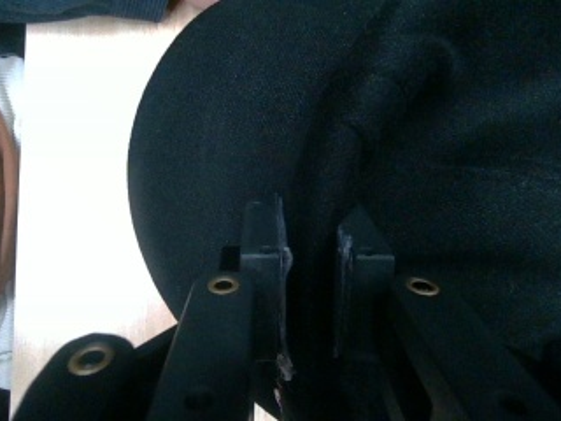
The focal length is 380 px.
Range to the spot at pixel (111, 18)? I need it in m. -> 0.357 meters
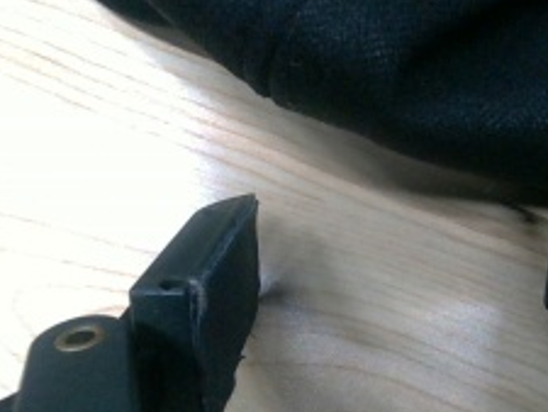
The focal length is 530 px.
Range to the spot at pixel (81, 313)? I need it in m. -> 0.115 meters
